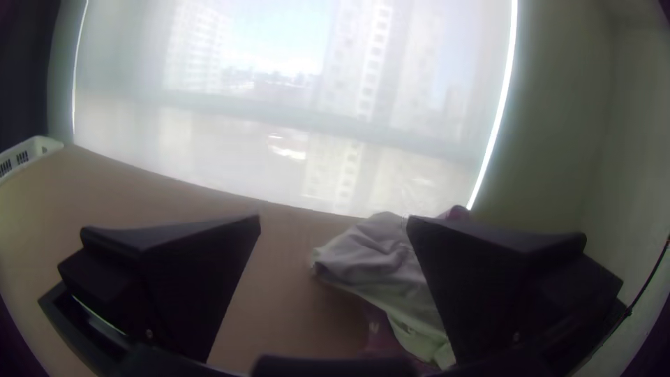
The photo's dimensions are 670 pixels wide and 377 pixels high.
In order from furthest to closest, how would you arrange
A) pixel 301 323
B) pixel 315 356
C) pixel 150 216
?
pixel 150 216 > pixel 301 323 > pixel 315 356

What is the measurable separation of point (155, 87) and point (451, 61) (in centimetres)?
101.7

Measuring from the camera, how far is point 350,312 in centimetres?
28.9

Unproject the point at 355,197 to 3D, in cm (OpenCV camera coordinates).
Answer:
(6.5, 12.1, 77.5)

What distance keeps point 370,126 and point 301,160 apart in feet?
0.78

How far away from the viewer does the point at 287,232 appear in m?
0.45

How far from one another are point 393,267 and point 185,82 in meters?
0.80

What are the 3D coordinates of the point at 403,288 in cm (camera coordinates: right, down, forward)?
(8.0, 15.3, 24.8)

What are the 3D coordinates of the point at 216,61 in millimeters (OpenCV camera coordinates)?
(-377, -311, 648)

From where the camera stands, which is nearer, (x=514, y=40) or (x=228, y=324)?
(x=228, y=324)

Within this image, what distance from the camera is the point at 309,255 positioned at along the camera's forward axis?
0.40 metres

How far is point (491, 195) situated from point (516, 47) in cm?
52.6

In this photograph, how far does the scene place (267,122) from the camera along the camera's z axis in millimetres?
710

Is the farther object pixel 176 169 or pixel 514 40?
pixel 176 169

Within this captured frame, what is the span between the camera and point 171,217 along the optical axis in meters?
0.38

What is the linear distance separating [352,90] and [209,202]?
486 millimetres

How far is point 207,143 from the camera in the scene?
72.8 cm

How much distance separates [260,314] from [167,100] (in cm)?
77.7

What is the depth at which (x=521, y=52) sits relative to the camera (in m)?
0.56

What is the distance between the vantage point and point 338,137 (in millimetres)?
721

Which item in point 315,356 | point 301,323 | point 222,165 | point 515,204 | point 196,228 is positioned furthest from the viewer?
point 222,165

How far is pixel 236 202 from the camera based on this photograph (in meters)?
0.50

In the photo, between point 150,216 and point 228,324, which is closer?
point 228,324
